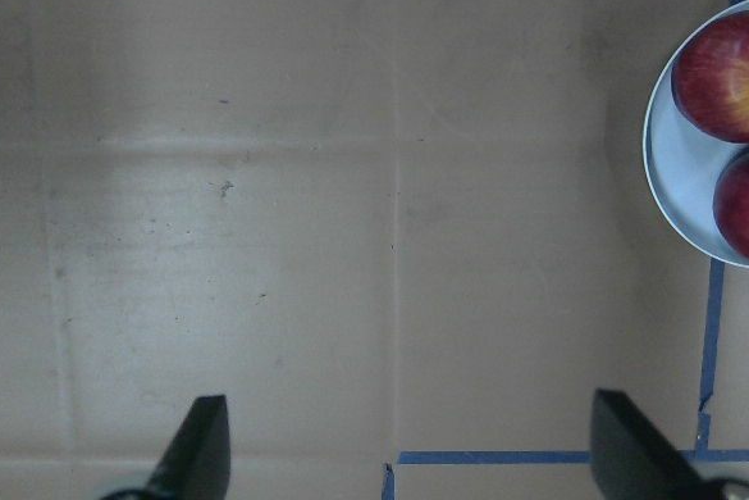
> Suppose the gripper grabbed at its current spot and missed the apple seen at (720, 77); from the camera's view, was the apple seen at (720, 77) to the right or left of the miss?
right
> Would a sideways shift to the camera's left take the gripper away from or toward the apple seen at (720, 77)?
away from
> Suppose the picture is rotated 270 degrees clockwise. Is the plate seen at (685, 160) then in the bottom or top half?
top
